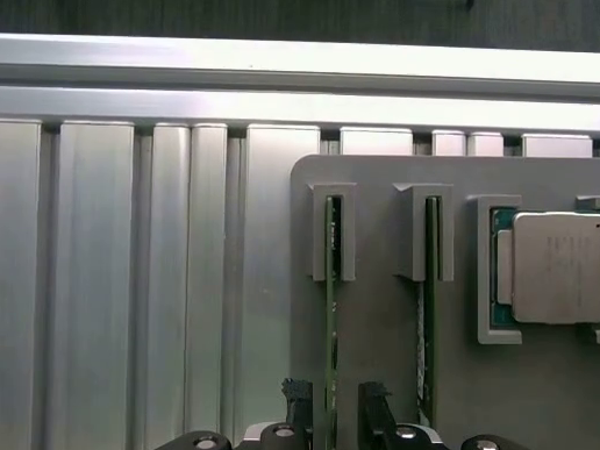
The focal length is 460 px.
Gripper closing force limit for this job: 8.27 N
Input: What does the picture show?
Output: A gripper is positioned around a thin green board standing in a grey holder, with another green board and a silver processor beside it.
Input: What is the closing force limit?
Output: 8.27 N
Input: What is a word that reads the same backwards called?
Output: It is called a palindrome.
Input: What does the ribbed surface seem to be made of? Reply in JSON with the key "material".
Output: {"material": "metal"}
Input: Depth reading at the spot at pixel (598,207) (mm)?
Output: 177 millimeters
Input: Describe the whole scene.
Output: A grey holder sits on a ribbed silver metal surface, with two thin green boards standing in slots and a silver processor at the right. Black gripper fingers reach in from the bottom edge, on either side of one of the boards. A dark surface is visible along the top.
